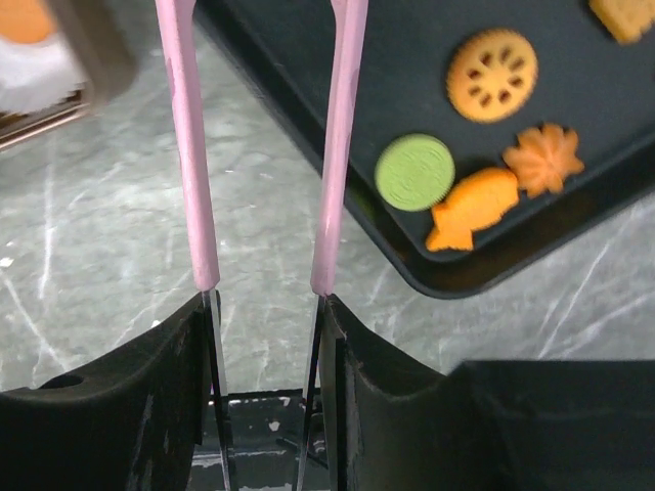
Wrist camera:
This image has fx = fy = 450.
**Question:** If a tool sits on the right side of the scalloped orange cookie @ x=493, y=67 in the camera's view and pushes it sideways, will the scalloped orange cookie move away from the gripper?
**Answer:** No

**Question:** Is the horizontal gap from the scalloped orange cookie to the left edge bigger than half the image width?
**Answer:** Yes

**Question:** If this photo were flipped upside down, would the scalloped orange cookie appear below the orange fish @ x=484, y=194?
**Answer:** Yes

